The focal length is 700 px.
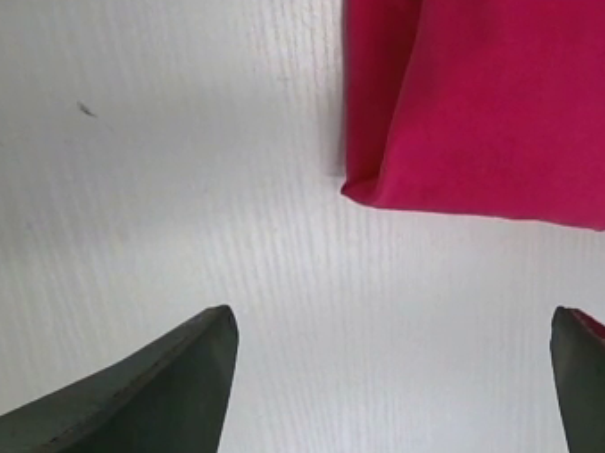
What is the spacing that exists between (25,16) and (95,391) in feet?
0.64

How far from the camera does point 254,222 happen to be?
0.988 ft

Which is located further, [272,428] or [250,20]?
[272,428]

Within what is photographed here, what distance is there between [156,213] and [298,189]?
5.8 cm

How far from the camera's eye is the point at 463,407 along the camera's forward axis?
361 mm

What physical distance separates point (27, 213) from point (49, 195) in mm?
11

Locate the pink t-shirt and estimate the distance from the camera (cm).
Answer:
(591, 0), 25.0 cm

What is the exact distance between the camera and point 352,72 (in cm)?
28.4

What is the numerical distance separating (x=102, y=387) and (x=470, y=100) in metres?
0.19

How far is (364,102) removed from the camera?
0.28 meters

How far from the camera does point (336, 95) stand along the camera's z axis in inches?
11.42

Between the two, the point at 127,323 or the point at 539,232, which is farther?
the point at 539,232

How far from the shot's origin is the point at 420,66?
0.827 feet

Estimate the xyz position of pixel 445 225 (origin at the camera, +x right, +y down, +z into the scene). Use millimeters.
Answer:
(67, 0, 321)

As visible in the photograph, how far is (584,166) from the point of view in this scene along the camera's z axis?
0.894 ft

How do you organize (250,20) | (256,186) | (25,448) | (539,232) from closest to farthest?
(25,448) → (250,20) → (256,186) → (539,232)

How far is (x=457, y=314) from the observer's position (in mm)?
340

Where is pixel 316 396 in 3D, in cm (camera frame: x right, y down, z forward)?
(0.8, 8.2, 33.8)
